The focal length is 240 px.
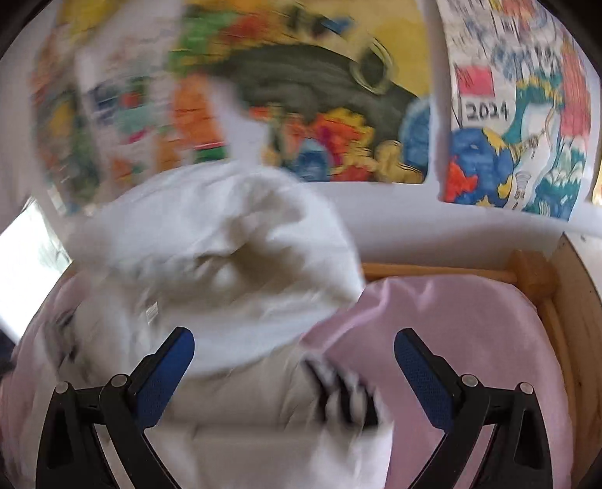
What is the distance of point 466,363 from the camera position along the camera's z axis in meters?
0.147

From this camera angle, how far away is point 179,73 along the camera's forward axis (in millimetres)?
208

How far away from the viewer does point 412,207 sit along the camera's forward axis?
26.0 cm

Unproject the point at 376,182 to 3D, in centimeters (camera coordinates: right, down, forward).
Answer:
(8.7, -7.1, 25.6)

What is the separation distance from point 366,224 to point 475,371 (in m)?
0.213

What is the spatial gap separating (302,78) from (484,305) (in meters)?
0.288

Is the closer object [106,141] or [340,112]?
[340,112]

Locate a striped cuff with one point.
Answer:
(345, 387)

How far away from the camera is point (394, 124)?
0.682 feet

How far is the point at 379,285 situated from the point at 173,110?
0.334 m

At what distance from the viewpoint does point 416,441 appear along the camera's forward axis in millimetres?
118

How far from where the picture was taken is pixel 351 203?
0.925 ft

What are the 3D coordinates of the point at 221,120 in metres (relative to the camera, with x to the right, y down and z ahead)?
(-0.094, -0.151, 0.247)

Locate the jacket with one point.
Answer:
[220, 262]

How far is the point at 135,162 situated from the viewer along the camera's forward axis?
30.4cm

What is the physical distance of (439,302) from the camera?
8.15 inches

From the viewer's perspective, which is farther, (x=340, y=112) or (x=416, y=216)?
(x=416, y=216)

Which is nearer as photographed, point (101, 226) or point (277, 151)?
point (101, 226)

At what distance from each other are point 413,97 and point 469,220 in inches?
6.45
